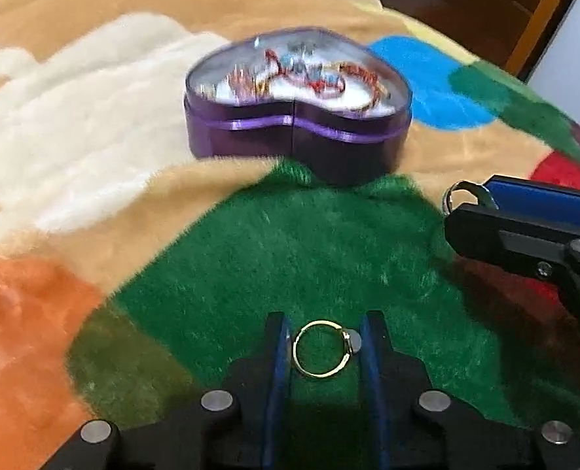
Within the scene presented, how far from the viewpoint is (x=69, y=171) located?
165mm

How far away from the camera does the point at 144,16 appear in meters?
0.233

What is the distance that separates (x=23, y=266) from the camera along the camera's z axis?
5.04 inches

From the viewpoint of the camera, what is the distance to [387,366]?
94 millimetres

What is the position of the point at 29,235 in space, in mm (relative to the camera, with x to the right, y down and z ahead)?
(-104, 1, 136)

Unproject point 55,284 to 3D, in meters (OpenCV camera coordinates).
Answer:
(-0.087, 0.019, 0.130)

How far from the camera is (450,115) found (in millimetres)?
211

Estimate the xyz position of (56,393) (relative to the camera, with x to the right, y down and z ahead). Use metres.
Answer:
(-0.068, 0.045, 0.095)

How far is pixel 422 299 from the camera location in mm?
141

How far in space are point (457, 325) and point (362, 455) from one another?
0.060 metres

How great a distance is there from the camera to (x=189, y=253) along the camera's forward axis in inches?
5.72

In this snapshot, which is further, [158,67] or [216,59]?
[158,67]

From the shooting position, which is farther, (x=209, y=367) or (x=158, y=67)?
(x=158, y=67)

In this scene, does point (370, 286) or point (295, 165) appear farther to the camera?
point (295, 165)

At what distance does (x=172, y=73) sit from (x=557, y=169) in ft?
0.746

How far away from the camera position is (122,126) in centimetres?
18.7

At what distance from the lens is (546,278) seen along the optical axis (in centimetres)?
9.6

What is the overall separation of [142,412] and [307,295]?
0.224 feet

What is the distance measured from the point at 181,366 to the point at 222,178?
7.7 cm

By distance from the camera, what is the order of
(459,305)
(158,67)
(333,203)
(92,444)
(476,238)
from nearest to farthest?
(92,444) < (476,238) < (459,305) < (333,203) < (158,67)

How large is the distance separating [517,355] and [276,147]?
0.127 m

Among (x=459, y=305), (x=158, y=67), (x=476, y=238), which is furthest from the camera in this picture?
(x=158, y=67)

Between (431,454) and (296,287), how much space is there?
0.082m
